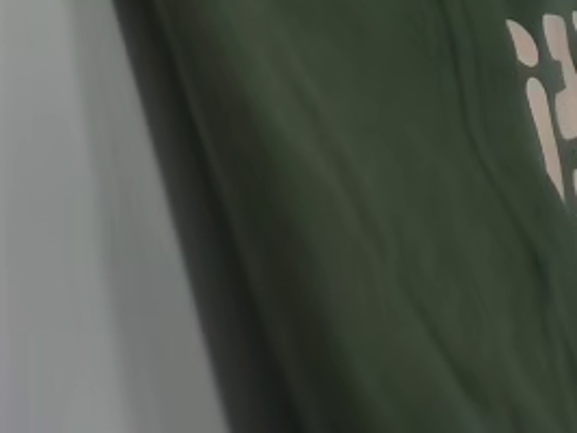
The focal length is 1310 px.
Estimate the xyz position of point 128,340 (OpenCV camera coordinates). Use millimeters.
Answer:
(-26, 20, 211)

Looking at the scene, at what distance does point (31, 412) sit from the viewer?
0.625 ft

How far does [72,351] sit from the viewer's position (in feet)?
0.658

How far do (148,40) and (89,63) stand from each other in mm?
19

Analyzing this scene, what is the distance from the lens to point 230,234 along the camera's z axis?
0.236 meters

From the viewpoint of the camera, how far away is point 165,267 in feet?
0.734

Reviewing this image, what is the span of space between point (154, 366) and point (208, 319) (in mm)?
17

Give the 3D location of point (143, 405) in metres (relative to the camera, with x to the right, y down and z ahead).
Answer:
(-0.023, 0.030, 0.208)

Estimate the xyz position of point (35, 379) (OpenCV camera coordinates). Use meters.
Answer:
(-0.037, 0.024, 0.193)

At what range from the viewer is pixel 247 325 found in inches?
9.21

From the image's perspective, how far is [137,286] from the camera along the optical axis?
21.7 centimetres

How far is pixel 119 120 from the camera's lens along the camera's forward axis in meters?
0.229

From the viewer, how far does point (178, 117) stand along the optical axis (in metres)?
0.242

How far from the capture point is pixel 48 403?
19.3 cm
